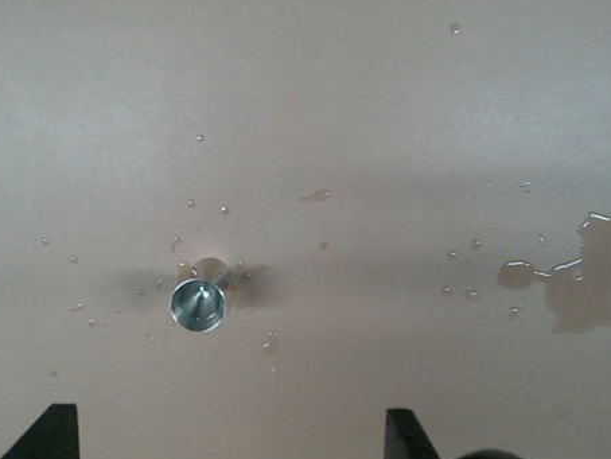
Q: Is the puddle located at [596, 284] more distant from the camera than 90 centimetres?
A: no
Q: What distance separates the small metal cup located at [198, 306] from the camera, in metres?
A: around 0.455 metres
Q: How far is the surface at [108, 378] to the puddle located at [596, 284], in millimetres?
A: around 555 millimetres
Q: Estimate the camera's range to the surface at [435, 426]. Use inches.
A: around 24.0 inches
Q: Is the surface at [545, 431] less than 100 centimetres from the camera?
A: yes
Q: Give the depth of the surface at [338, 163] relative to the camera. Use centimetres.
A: around 55.5 centimetres
